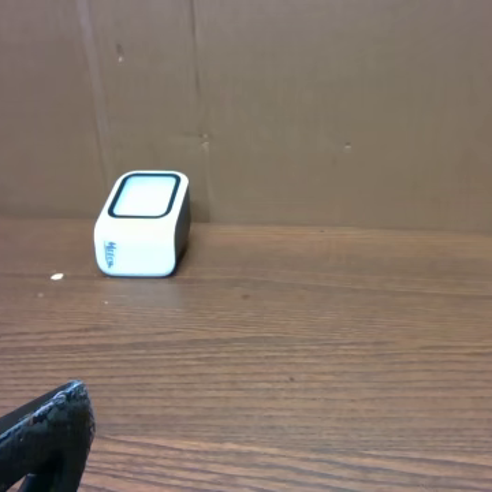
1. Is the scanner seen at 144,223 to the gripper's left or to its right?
left
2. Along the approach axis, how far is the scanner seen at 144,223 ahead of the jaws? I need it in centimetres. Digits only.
38.1
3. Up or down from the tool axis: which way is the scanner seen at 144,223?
down
